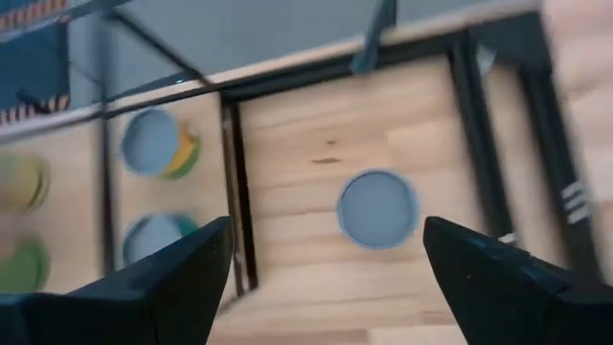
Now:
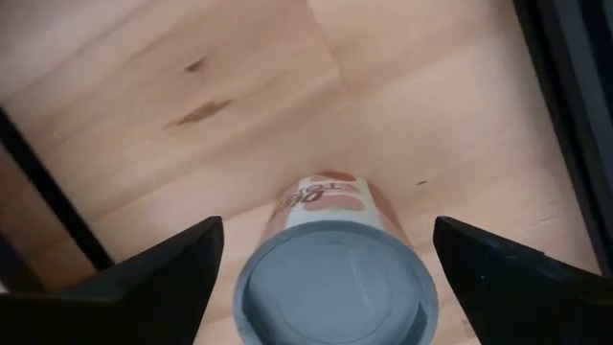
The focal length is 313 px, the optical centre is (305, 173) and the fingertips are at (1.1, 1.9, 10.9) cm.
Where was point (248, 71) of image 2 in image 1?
[353, 151]
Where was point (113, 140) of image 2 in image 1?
[283, 159]
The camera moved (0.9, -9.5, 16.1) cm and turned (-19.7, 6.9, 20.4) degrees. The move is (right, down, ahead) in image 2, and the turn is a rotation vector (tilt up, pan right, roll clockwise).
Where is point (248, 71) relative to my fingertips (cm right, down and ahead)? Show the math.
In image 1: (353, 151)
Lens distortion: small
Corrected for the turn = (353, 151) rotated by (19.7, -6.9, -20.4) degrees = (286, 28)
Parallax in y = 28 - 71 = -43 px
Pixels from centre = 28 - 173 = -145 px
Depth = (focal length * move down - pixels from centre * move ahead) / parallax = (313 * (-9.5) - (-145) * 16.1) / (-43) = (-2973.5 - (-2334.5)) / (-43) = -639 / (-43) = 14.9 cm
Right of the camera = (x - centre x) * depth / focal length = (248 - 305) * 14.9 / 313 = -2.7 cm
Down from the camera = (y - centre y) * depth / focal length = (71 - 173) * 14.9 / 313 = -4.9 cm
From the fingertips = (right, down, depth) - fingertips = (-2.7, -4.9, 14.9) - (1.1, 1.9, 10.9) = (-3.8, -6.8, 4.0) cm
Would closing now pinch that exact spot? no
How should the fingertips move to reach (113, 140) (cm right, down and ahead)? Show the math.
In image 1: (283, 159)
Lens distortion: small
Corrected for the turn = (283, 159) rotated by (19.7, -6.9, -20.4) degrees = (218, 63)
Parallax in x = 218 - 113 = 105 px
Pixels from centre = 218 - 305 = -87 px
Depth = (focal length * move right - pixels from centre * move ahead) / parallax = (313 * 0.9 - (-87) * 16.1) / 105 = (281.7 - (-1400.7)) / 105 = 1682.4 / 105 = 16.0 cm
Right of the camera = (x - centre x) * depth / focal length = (113 - 305) * 16.0 / 313 = -9.8 cm
Down from the camera = (y - centre y) * depth / focal length = (140 - 173) * 16.0 / 313 = -1.7 cm
From the fingertips = (right, down, depth) - fingertips = (-9.8, -1.7, 16.0) - (1.1, 1.9, 10.9) = (-10.9, -3.6, 5.1) cm
Would closing now pinch that exact spot? no
